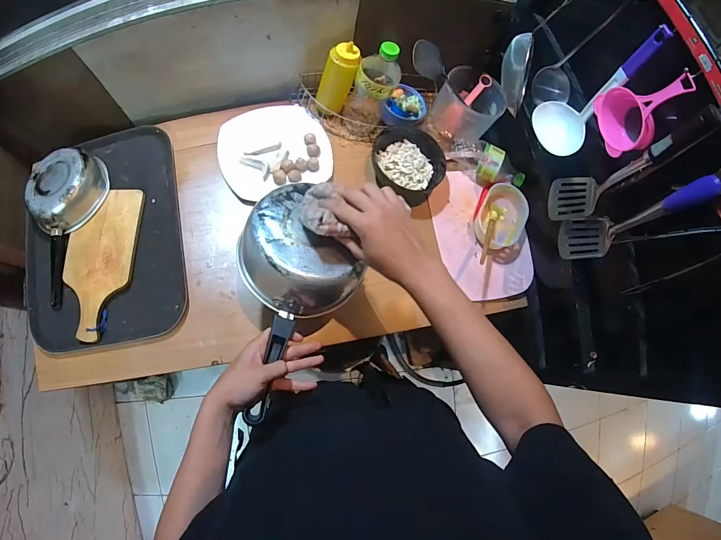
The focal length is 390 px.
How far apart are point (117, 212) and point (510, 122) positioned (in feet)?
2.676

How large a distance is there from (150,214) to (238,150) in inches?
8.54

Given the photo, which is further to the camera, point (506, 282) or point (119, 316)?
point (506, 282)

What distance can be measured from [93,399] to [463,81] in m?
1.466

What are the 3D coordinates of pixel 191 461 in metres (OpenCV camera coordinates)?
(-0.189, 0.220, 0.383)

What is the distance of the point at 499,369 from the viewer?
406 millimetres

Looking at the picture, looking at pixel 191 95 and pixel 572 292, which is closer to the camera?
pixel 572 292

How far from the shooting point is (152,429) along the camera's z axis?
120.7 centimetres

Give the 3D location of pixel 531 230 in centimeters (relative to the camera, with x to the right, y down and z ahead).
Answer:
(37.4, -9.3, 79.2)

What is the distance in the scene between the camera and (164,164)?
2.316ft

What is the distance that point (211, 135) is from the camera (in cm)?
73.6

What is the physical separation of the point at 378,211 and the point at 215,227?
39.2cm

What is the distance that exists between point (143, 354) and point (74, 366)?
0.494 ft

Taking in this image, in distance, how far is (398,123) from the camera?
78.1 centimetres

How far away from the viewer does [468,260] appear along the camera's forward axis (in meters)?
0.797

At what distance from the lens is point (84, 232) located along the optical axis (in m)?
0.625

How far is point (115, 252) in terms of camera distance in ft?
2.053

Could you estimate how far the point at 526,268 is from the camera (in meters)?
0.805

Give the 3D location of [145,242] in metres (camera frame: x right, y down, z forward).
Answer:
(-0.403, -0.061, 0.666)

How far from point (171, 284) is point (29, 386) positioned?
586 mm

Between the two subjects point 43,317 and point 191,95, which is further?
point 191,95
